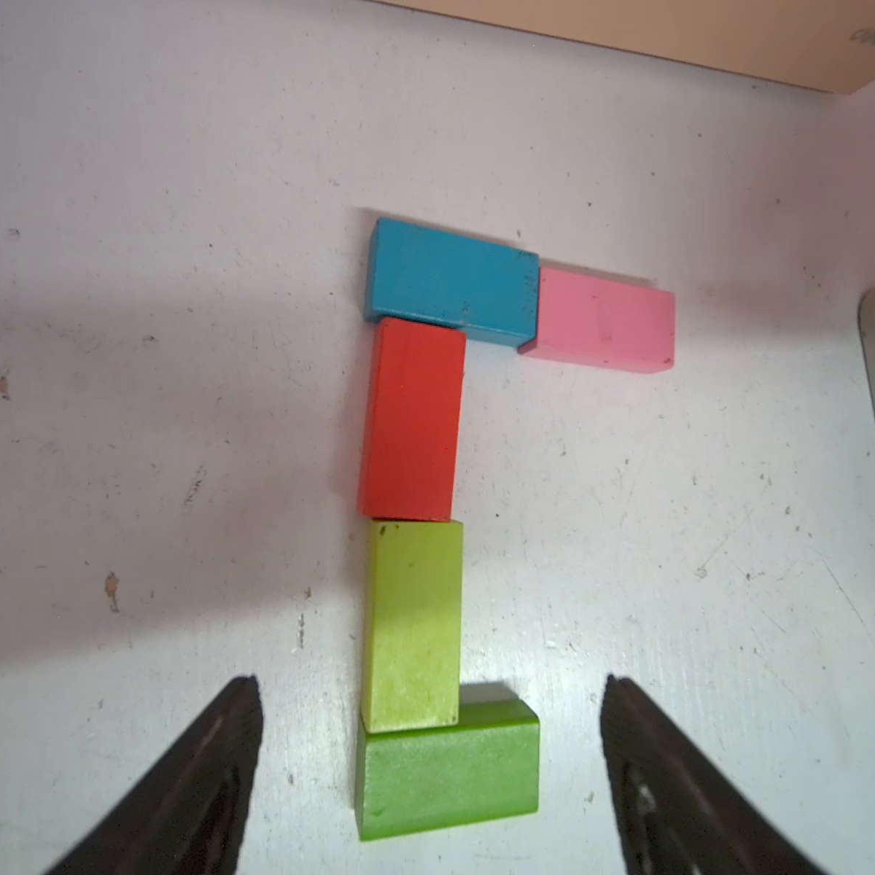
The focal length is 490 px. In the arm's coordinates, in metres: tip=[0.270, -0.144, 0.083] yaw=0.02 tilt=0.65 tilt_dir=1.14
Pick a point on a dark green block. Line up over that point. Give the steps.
Dark green block: pixel (449, 772)
Where the gripper would land: (368, 627)
Gap right in the picture ≈ 0.026 m
Gap up in the picture ≈ -0.044 m
Picture right, in the arm's axes = (cos(yaw), sin(yaw)) = (cos(0.02), sin(0.02)) = (1.000, 0.020)
Picture up, in the arm's axes = (-sin(yaw), cos(yaw)) = (-0.020, 1.000)
Move = gap right × picture right + gap up × picture up = 0.026 × (1.000, 0.020) + (-0.044) × (-0.020, 1.000) = (0.027, -0.043) m
New position = tip + move = (0.270, -0.144) + (0.027, -0.043) = (0.297, -0.187) m
Length of the move = √(0.027² + (-0.043)²) = 0.051 m
Lined up before moving (within 0.02 m)? 0.051 ≥ 0.02, so no
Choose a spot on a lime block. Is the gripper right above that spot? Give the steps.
Lime block: pixel (411, 623)
Where the gripper would land: (368, 627)
Gap right in the picture ≈ 0.013 m
Gap up in the picture ≈ 0.001 m
Picture right, in the arm's axes = (cos(yaw), sin(yaw)) = (cos(0.02), sin(0.02)) = (1.000, 0.020)
Picture up, in the arm's axes = (-sin(yaw), cos(yaw)) = (-0.020, 1.000)
Move = gap right × picture right + gap up × picture up = 0.013 × (1.000, 0.020) + 0.001 × (-0.020, 1.000) = (0.013, 0.001) m
New position = tip + move = (0.270, -0.144) + (0.013, 0.001) = (0.283, -0.143) m
Length of the move = √(0.013² + 0.001²) = 0.013 m
Lined up (within 0.02 m)? 0.013 < 0.02, so yes
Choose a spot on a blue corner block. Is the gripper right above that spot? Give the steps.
Blue corner block: pixel (453, 279)
Where the gripper would land: (368, 627)
Gap right in the picture ≈ 0.026 m
Gap up in the picture ≈ 0.104 m
Picture right, in the arm's axes = (cos(yaw), sin(yaw)) = (cos(0.02), sin(0.02)) = (1.000, 0.020)
Picture up, in the arm's axes = (-sin(yaw), cos(yaw)) = (-0.020, 1.000)
Move = gap right × picture right + gap up × picture up = 0.026 × (1.000, 0.020) + 0.104 × (-0.020, 1.000) = (0.024, 0.105) m
New position = tip + move = (0.270, -0.144) + (0.024, 0.105) = (0.294, -0.039) m
Length of the move = √(0.024² + 0.105²) = 0.108 m
Lined up (within 0.02 m)? 0.108 ≥ 0.02, so no
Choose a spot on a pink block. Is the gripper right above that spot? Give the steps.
Pink block: pixel (598, 324)
Where the gripper would land: (368, 627)
Gap right in the picture ≈ 0.082 m
Gap up in the picture ≈ 0.094 m
Picture right, in the arm's axes = (cos(yaw), sin(yaw)) = (cos(0.02), sin(0.02)) = (1.000, 0.020)
Picture up, in the arm's axes = (-sin(yaw), cos(yaw)) = (-0.020, 1.000)
Move = gap right × picture right + gap up × picture up = 0.082 × (1.000, 0.020) + 0.094 × (-0.020, 1.000) = (0.080, 0.096) m
New position = tip + move = (0.270, -0.144) + (0.080, 0.096) = (0.350, -0.048) m
Length of the move = √(0.080² + 0.096²) = 0.125 m
Lined up (within 0.02 m)? 0.125 ≥ 0.02, so no
